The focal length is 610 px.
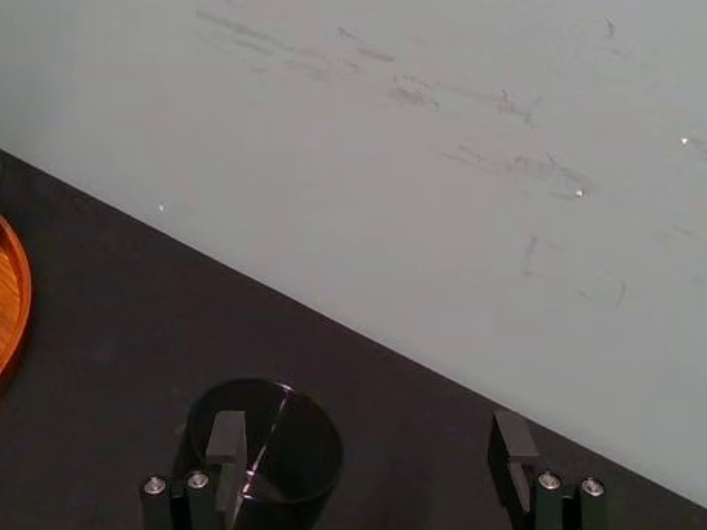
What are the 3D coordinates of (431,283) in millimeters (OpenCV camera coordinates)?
(55, 13, 432)

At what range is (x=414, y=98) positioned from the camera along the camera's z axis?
388 millimetres

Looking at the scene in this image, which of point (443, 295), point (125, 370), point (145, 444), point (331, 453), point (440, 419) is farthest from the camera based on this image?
point (443, 295)

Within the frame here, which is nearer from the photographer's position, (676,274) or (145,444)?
(145,444)

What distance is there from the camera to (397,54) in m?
0.38

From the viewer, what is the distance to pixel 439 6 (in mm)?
364

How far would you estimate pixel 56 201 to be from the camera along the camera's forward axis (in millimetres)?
453

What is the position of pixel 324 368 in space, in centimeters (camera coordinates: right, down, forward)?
(-1.9, 6.7, 39.8)

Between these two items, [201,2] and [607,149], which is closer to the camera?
[607,149]

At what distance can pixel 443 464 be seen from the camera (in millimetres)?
362

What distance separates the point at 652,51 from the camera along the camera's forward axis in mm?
342

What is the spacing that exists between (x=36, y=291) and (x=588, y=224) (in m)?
0.34

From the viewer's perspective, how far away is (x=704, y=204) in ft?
1.19

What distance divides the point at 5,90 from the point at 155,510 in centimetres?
45.0

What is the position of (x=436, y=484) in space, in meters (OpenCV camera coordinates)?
(0.046, 0.123, 0.345)

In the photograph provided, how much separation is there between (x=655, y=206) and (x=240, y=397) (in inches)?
10.74

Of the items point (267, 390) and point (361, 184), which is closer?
point (267, 390)

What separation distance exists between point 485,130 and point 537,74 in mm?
45

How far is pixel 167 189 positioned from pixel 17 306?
0.526 feet

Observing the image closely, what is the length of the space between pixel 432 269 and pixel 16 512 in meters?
0.28

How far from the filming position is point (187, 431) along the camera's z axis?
23.6 cm

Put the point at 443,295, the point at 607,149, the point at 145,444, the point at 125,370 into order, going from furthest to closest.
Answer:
the point at 443,295 > the point at 607,149 > the point at 125,370 > the point at 145,444

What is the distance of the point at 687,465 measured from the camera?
1.403 feet
